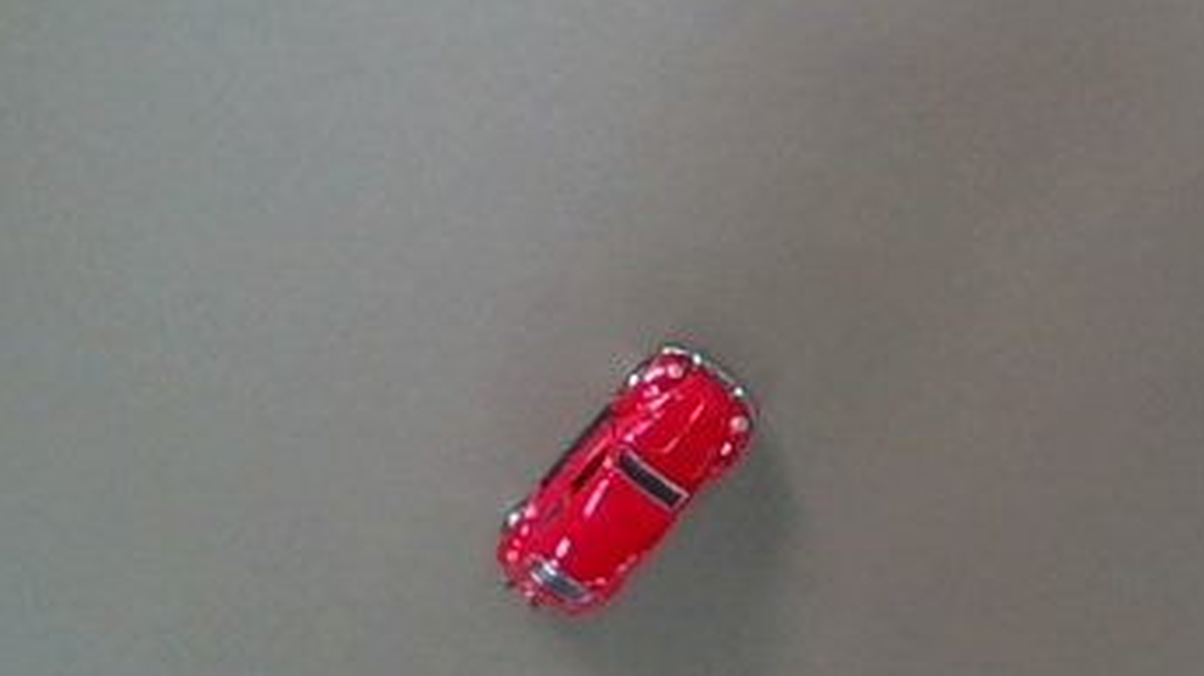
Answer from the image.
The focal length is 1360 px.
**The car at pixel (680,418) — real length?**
10.5 cm

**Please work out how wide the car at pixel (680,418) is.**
4.5 cm

